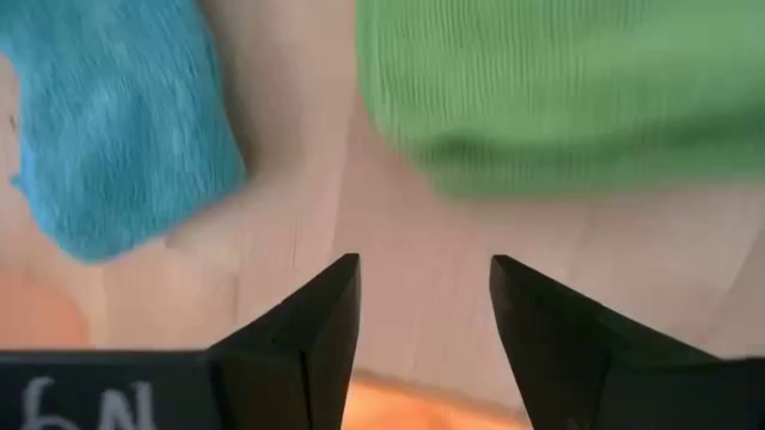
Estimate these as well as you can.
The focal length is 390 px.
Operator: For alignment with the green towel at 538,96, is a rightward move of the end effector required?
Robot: Yes
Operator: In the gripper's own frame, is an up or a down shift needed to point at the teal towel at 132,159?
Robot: up
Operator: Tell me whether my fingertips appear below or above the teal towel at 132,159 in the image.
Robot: Below
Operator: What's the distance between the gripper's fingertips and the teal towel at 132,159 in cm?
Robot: 12.5
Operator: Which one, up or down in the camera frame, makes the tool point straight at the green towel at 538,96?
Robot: up
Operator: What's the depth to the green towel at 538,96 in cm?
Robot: 12.5
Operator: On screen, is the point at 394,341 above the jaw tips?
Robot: No
